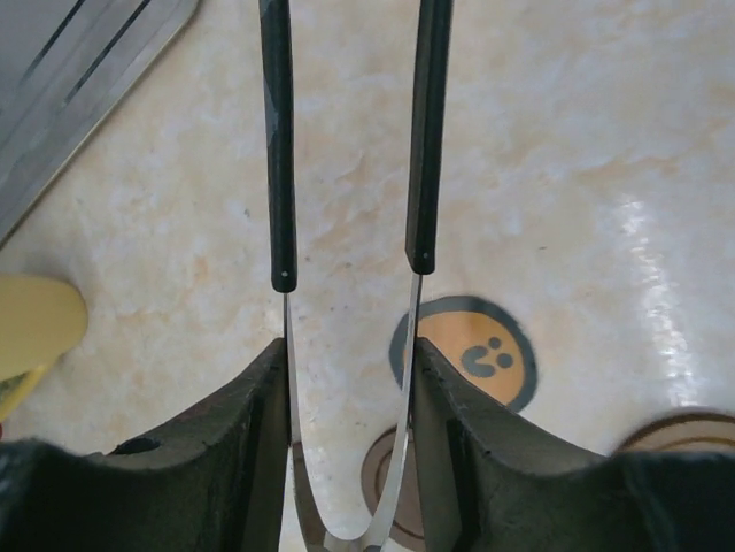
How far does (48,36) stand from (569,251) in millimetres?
423

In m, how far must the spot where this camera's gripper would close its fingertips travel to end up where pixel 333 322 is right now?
0.190

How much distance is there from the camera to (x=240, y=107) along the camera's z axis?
1.126 ft

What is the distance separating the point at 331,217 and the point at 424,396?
0.228m

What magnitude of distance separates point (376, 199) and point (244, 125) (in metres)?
0.109

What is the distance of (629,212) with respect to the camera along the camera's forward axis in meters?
0.272

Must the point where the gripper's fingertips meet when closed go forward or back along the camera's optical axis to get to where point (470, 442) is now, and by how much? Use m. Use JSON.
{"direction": "back", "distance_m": 0.072}

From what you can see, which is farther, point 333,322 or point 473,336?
point 333,322

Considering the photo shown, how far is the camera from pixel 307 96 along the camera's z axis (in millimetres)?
326

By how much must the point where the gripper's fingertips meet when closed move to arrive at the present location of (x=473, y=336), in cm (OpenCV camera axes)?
(6.9, 1.6, 15.7)

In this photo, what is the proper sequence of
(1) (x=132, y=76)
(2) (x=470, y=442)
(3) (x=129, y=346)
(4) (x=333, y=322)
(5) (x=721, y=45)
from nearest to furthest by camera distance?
(2) (x=470, y=442), (5) (x=721, y=45), (4) (x=333, y=322), (1) (x=132, y=76), (3) (x=129, y=346)

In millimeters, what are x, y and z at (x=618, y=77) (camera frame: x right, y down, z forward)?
(136, -107, 267)

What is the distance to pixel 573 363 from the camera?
28.9cm

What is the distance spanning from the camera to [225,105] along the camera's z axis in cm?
34.7

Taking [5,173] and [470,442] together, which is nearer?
[470,442]

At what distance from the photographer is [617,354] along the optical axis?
0.281 metres

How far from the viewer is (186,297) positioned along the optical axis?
375 millimetres

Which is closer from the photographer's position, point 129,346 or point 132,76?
point 132,76

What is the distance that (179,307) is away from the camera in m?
0.378

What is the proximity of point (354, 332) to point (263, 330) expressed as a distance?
7.0cm

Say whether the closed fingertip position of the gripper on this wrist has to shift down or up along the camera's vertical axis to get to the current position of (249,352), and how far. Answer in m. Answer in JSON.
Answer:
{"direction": "down", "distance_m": 0.034}

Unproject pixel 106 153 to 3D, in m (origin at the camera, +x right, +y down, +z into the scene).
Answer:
(-0.204, -0.095, 0.385)

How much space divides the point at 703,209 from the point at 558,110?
93 millimetres

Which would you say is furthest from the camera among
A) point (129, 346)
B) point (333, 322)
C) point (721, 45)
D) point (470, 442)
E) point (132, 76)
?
point (129, 346)

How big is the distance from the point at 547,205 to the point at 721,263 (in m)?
0.094

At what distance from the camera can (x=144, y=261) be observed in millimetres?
384

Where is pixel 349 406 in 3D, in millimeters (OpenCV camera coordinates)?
(-12, 89, 340)
